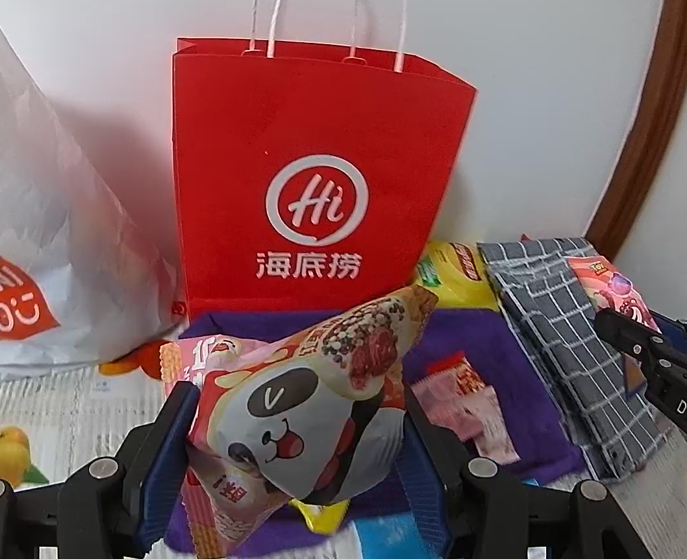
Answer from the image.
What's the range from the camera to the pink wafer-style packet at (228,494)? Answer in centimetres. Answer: 9.6 centimetres.
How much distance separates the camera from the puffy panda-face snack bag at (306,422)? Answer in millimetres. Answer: 89 millimetres.
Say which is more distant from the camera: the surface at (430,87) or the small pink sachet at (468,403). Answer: The small pink sachet at (468,403).
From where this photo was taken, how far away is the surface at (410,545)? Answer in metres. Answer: 0.207 metres.
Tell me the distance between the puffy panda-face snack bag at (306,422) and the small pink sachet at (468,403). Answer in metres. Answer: 0.294 metres.
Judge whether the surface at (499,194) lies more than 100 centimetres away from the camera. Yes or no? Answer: No.
